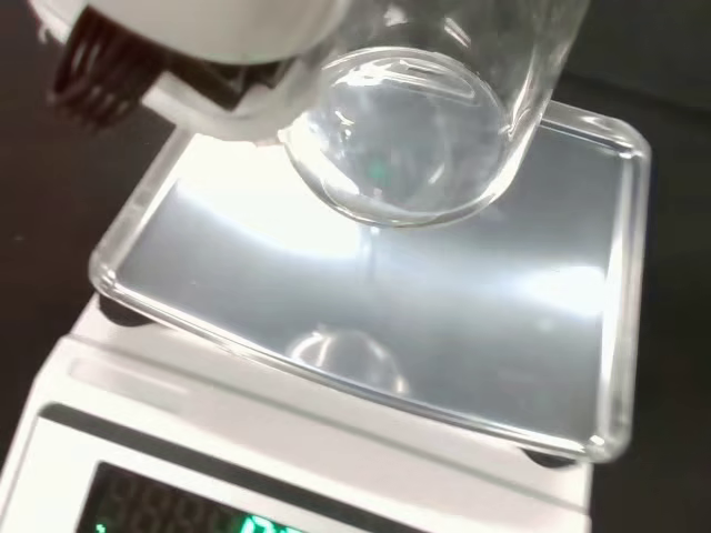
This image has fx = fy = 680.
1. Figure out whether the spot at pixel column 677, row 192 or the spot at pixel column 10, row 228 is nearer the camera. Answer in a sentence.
The closer one is the spot at pixel column 10, row 228.
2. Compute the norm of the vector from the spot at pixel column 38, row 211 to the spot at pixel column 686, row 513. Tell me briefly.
Somewhere around 31.3 centimeters.
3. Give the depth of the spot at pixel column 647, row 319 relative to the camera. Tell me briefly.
33.1 centimeters from the camera.
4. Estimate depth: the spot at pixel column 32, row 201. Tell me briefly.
Close to 32.2 centimeters.
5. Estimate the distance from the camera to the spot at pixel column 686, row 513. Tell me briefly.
About 28.1 centimeters.
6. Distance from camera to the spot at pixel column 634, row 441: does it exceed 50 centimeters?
No
